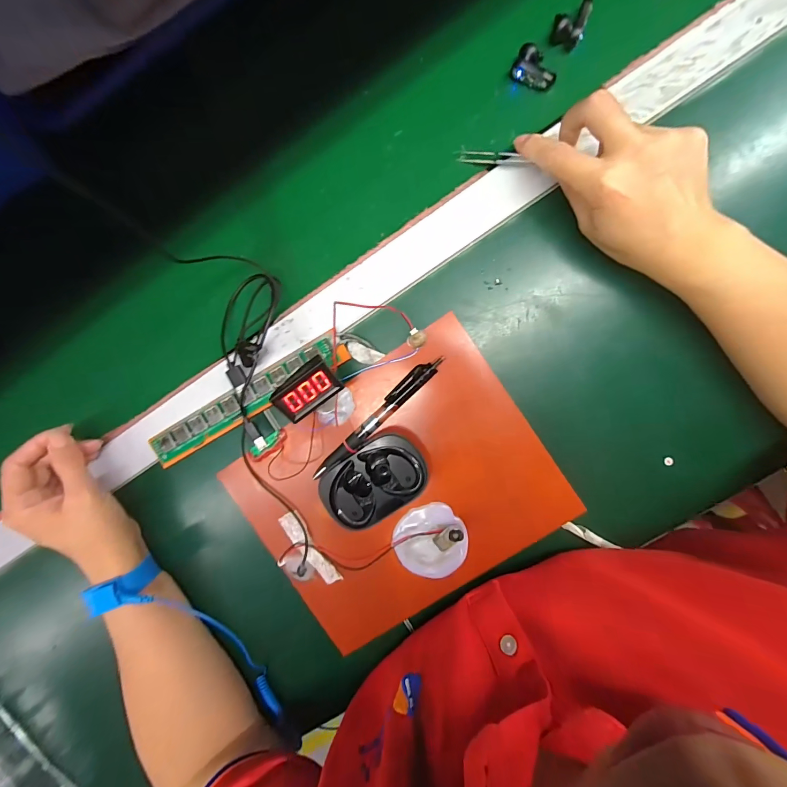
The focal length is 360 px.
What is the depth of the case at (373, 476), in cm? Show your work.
Edge pixels: (330, 515), (418, 450)
True size parallel to the image plane ≈ 9.1 cm
Size in pixels = √((418 - 330)² + (515 - 450)²) = 109 px
Depth = focal length × true size / size in pixels = 360 × 9.1 / 109 = 30.1 cm
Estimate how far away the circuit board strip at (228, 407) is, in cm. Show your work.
Edge pixels: (156, 456), (332, 348)
True size parallel to the image plane ≈ 18.1 cm
Size in pixels = √((332 - 156)² + (456 - 348)²) = 206 px
Depth = focal length × true size / size in pixels = 360 × 18.1 / 206 = 31.6 cm
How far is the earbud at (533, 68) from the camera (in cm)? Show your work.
Edge pixels: (514, 59), (556, 79)
True size parallel to the image plane ≈ 3.7 cm
Size in pixels = √((556 - 514)² + (79 - 59)²) = 47 px
Depth = focal length × true size / size in pixels = 360 × 3.7 / 47 = 28.3 cm
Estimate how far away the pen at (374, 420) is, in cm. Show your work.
Edge pixels: (315, 479), (438, 358)
True size parallel to the image plane ≈ 14.3 cm
Size in pixels = √((438 - 315)² + (479 - 358)²) = 173 px
Depth = focal length × true size / size in pixels = 360 × 14.3 / 173 = 29.8 cm
